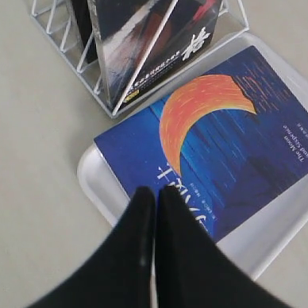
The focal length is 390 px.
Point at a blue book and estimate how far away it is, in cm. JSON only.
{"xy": [220, 140], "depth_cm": 39.8}
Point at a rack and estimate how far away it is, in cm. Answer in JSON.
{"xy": [126, 90], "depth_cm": 37.2}
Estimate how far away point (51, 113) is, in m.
0.411
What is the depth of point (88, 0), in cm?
25.8
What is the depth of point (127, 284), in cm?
6.8
